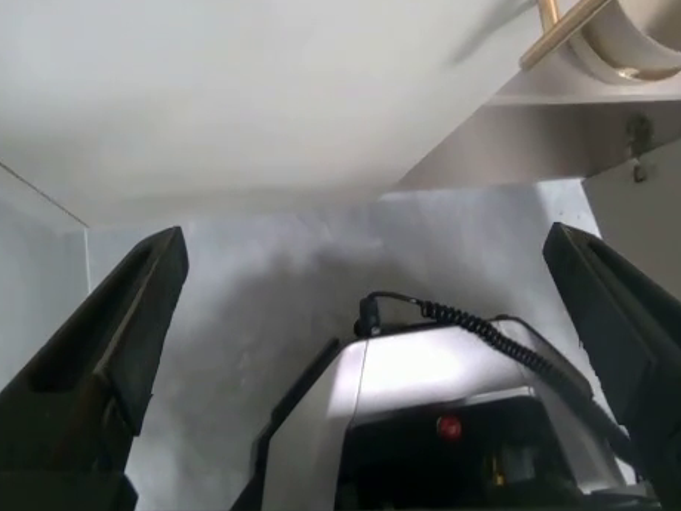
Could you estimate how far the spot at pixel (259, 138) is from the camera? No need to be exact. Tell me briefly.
41 cm or so.

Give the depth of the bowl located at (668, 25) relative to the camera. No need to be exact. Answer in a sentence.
It's roughly 48 cm from the lens.

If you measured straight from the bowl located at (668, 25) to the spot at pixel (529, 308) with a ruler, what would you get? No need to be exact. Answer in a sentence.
It's about 53 cm.

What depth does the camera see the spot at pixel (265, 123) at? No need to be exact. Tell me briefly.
About 38 cm from the camera.

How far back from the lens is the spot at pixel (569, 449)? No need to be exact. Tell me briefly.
60 cm from the camera.

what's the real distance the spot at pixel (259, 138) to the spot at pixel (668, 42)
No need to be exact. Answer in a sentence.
It's about 42 cm.

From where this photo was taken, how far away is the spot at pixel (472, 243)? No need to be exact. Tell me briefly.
Estimated at 89 cm.

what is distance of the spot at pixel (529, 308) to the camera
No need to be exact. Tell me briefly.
90 cm from the camera.

